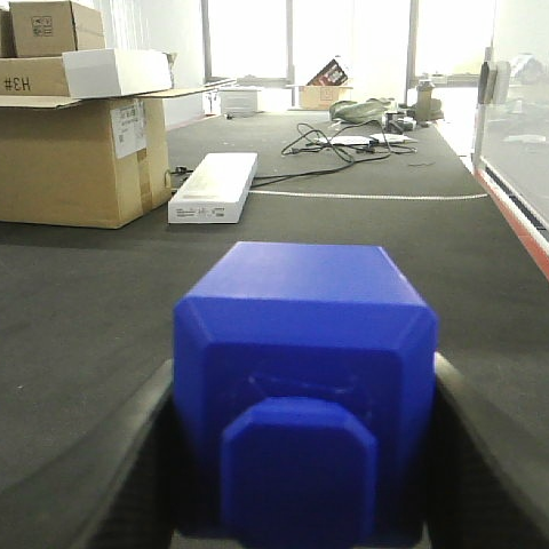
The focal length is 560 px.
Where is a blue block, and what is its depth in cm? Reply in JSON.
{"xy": [304, 332], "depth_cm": 9.0}
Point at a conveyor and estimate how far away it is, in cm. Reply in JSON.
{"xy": [70, 297], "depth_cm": 79.2}
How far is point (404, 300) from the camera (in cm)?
9.8
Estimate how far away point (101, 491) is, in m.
0.074
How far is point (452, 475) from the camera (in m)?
0.093
